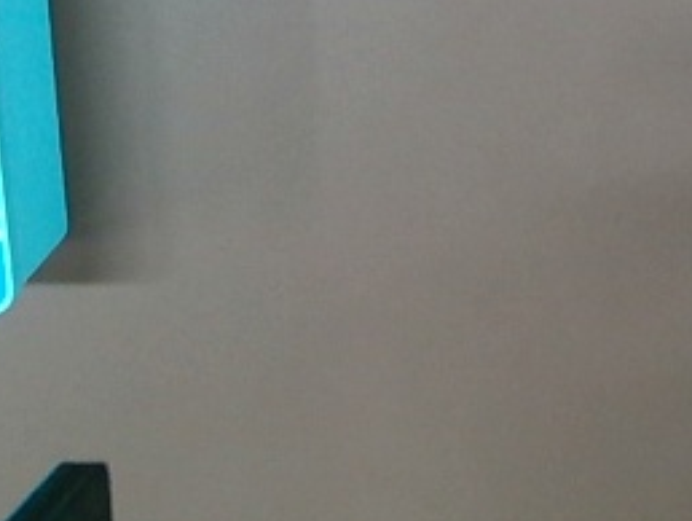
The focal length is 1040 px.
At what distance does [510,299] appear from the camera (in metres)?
0.654

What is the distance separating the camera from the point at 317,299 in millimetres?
671

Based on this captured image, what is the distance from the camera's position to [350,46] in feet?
2.029

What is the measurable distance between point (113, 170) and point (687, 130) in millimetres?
353

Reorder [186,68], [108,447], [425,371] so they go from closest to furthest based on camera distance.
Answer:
[186,68] → [425,371] → [108,447]

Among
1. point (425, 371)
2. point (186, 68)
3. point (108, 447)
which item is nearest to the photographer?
point (186, 68)

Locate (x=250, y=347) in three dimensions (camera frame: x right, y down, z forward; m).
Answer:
(-0.059, 0.054, 0.687)

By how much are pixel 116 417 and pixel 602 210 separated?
1.119 ft

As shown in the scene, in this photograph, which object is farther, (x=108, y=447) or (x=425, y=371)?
(x=108, y=447)

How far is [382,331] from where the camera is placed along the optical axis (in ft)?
2.206

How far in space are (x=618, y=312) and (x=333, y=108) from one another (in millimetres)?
219

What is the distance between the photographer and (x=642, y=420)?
0.669m

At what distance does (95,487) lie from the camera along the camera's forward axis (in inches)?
6.27

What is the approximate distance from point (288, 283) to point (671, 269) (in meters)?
0.241

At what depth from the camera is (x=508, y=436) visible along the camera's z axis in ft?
2.243

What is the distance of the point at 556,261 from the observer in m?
0.643

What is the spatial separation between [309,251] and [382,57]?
0.427ft

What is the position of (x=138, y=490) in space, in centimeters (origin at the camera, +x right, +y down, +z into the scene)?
(-13.4, 14.9, 72.9)

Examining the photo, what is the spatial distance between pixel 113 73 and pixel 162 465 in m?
0.259

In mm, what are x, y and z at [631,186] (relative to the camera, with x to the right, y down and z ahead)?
(175, -45, 622)

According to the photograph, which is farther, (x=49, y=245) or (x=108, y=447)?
(x=108, y=447)

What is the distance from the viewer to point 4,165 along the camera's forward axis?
0.575m
